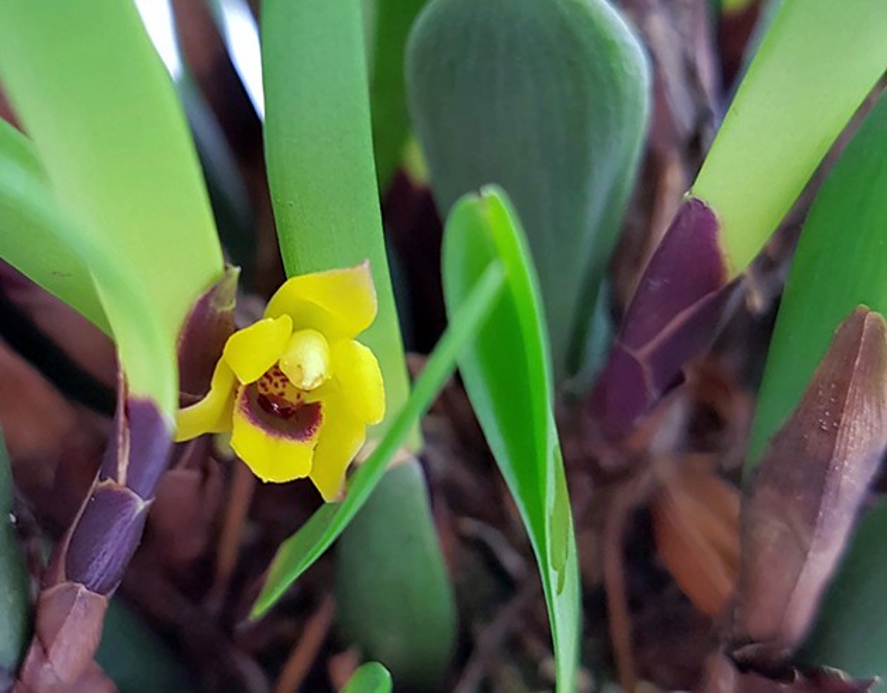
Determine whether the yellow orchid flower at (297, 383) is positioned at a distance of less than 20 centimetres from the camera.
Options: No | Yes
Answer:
Yes
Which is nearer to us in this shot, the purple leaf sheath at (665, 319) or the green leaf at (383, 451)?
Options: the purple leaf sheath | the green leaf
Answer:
the green leaf
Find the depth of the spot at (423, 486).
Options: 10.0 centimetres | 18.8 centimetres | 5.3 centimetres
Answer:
18.8 centimetres
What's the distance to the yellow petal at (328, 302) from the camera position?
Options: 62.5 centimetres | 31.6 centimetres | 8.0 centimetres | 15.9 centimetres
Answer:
15.9 centimetres
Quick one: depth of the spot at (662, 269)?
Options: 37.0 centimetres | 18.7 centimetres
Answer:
18.7 centimetres
